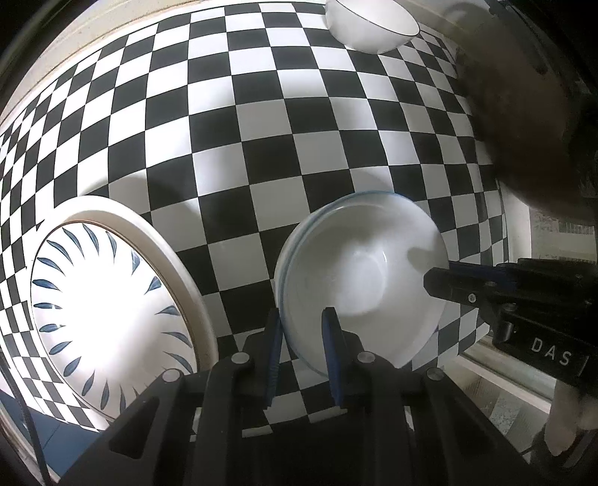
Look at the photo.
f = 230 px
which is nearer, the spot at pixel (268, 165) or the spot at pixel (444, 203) the spot at pixel (268, 165)
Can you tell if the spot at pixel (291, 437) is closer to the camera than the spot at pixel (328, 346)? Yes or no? no
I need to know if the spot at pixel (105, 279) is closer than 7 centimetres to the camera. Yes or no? no
